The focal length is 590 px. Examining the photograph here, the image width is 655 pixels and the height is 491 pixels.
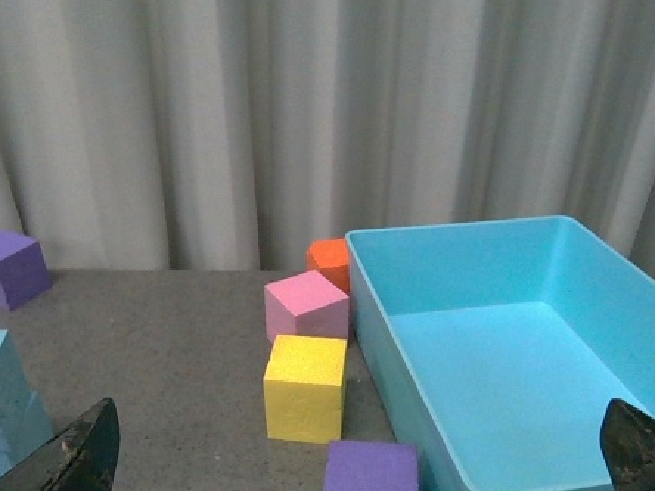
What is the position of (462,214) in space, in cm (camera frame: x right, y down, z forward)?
(15.8, -3.5, 70.2)

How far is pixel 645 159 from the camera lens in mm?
654

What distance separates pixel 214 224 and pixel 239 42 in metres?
0.20

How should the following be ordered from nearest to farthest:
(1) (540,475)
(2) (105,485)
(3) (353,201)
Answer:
1. (2) (105,485)
2. (1) (540,475)
3. (3) (353,201)

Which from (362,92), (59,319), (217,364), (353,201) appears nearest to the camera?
(217,364)

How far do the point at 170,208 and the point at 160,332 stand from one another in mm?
173

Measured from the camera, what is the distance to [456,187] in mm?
670

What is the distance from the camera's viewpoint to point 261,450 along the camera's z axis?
0.44 meters

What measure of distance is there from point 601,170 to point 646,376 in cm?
28.6

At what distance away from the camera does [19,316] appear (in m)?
0.60

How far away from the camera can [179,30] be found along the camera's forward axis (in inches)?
23.24

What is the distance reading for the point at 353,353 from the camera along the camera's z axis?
553 mm

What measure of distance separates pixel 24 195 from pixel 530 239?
1.856 ft

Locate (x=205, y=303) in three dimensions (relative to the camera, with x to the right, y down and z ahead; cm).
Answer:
(-13.3, 6.3, 63.2)

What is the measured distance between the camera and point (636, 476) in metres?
0.09

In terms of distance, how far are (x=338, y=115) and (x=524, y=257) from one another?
244 millimetres

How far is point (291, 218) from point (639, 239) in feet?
1.38

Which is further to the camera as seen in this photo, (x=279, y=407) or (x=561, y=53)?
(x=561, y=53)

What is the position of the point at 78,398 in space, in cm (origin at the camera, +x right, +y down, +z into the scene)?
(-21.4, 13.2, 48.8)

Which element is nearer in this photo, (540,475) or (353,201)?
(540,475)

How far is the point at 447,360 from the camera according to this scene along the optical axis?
1.784 ft

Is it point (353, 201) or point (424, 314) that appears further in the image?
point (353, 201)

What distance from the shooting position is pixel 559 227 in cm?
60.6
